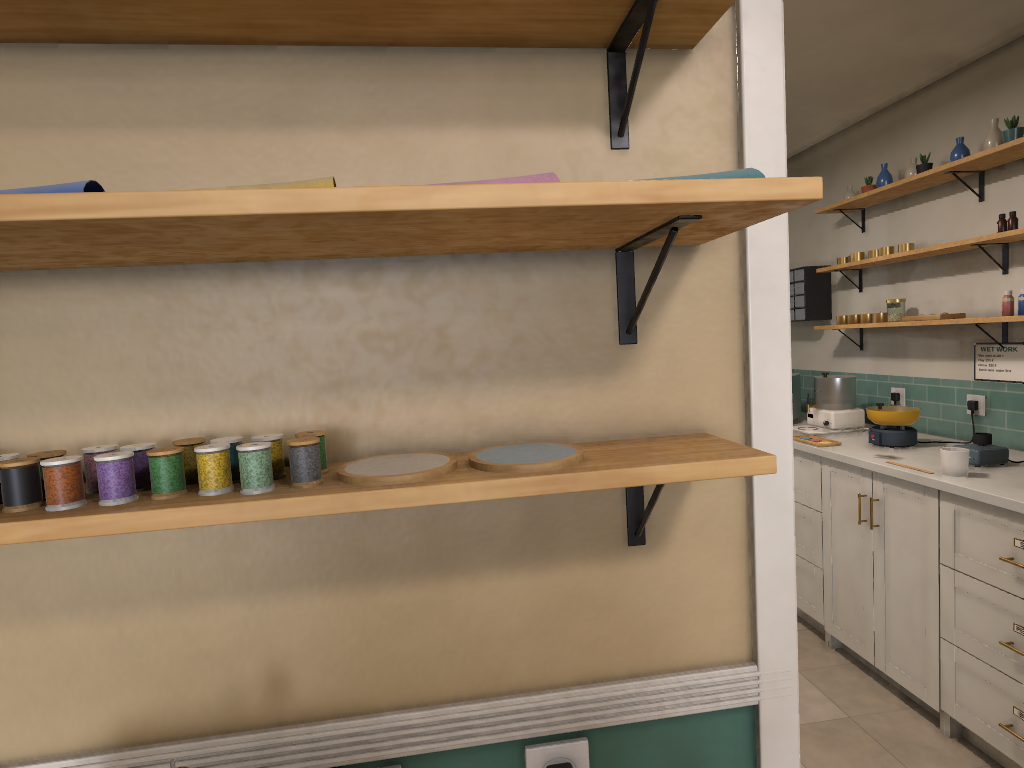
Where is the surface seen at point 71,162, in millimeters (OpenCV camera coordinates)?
(-483, -243, 646)

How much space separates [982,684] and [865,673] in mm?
604

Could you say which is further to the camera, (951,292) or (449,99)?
(951,292)

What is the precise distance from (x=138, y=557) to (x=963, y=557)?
225.3cm

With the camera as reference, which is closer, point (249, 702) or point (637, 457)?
point (637, 457)

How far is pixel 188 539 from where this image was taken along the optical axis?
688 millimetres

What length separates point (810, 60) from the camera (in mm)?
2261

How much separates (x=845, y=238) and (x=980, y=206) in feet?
2.553

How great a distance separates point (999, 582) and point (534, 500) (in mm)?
1816

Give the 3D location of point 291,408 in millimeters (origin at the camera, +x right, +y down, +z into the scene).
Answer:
(-260, 29, 694)

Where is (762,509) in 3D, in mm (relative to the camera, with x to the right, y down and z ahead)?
(327, 164, 770)

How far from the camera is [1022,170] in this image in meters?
2.188

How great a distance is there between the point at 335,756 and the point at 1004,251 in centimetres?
279.7

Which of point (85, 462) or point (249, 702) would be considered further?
point (249, 702)

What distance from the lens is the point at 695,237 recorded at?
68.2 centimetres

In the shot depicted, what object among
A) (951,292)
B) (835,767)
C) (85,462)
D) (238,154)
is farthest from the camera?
(951,292)

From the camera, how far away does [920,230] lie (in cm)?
265.5

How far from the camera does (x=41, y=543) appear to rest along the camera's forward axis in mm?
667

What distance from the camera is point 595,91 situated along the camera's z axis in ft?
2.358

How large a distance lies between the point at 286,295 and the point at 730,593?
2.234ft

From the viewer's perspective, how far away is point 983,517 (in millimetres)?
1803

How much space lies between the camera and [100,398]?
66.5cm

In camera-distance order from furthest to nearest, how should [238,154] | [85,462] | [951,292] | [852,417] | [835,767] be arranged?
1. [852,417]
2. [951,292]
3. [835,767]
4. [238,154]
5. [85,462]
